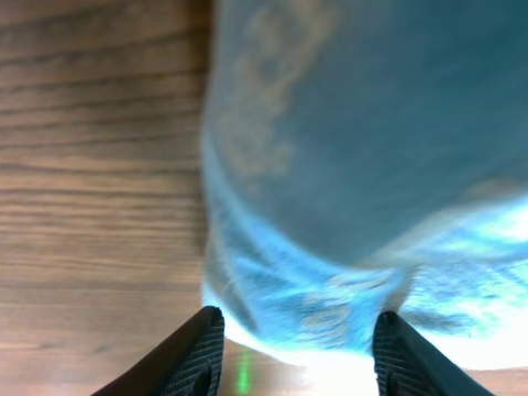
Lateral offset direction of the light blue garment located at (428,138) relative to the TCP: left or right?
Going by the photo, right.
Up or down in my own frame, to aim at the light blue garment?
Up in the wrist-cam view.
